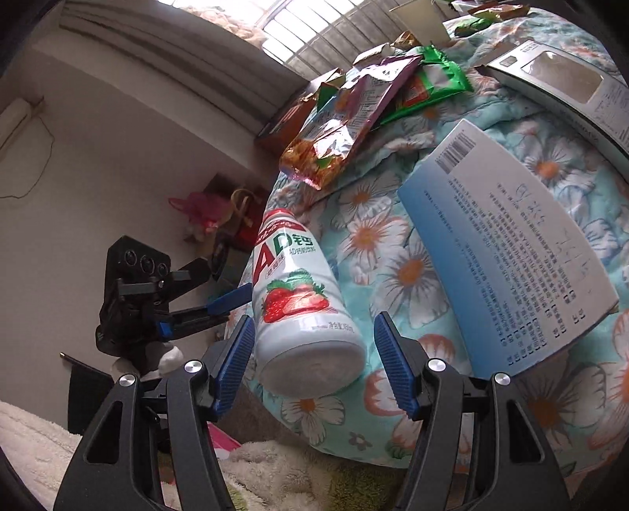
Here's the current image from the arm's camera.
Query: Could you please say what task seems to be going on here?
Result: The gripper seems to be reaching for the white bottle with strawberries on its label, perhaps to pick it up.
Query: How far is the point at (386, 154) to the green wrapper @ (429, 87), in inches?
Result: It comes to 3.6 inches.
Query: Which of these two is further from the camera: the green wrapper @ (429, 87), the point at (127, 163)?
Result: The point at (127, 163), I'd say.
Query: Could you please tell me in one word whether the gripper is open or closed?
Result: Open
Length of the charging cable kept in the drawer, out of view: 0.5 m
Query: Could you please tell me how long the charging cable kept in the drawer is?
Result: The charging cable kept in the drawer is 0.5 m long.
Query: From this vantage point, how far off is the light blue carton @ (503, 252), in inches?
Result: Its depth is about 3.2 inches.
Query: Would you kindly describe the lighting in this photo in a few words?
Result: Dim indoors, with a bright window
